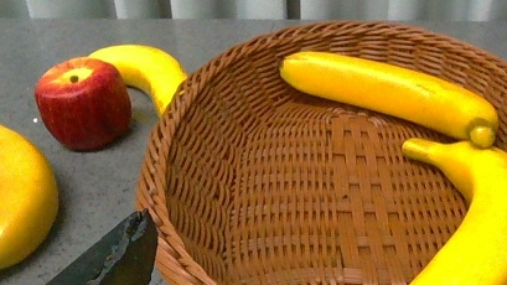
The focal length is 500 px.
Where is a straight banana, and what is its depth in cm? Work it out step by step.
Position in the image: (387, 94)
Endpoints: (285, 58), (497, 124)
Size in the image = sqrt((497 - 285)**2 + (124 - 58)**2) = 222 px
Physical size ~ 17.5 cm
Depth = focal length * physical size / size in the image = 500 * 17.5 / 222 = 39.4 cm
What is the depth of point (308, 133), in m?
0.390
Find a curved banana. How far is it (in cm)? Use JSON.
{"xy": [474, 253], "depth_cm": 23.5}
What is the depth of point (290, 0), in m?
0.659
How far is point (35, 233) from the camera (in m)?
0.296
